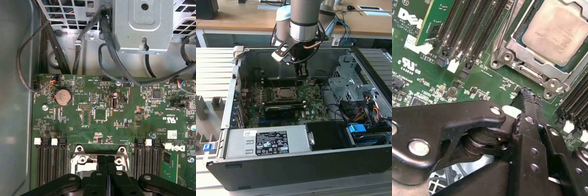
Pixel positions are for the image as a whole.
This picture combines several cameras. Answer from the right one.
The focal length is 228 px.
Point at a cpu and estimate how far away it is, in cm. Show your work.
Location: (561, 29)
Edge pixels: (534, 16), (581, 45)
Apparent span = √((581 - 534)² + (45 - 16)²) = 55 px
Actual span ≈ 4.3 cm
Depth = focal length · actual span / apparent span = 228 · 4.3 / 55 = 17.8 cm
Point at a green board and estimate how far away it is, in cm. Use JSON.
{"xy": [415, 50], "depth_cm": 19.1}
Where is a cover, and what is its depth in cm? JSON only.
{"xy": [511, 44], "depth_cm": 18.0}
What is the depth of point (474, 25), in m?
0.177
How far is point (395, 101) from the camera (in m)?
0.216
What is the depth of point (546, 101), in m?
0.213
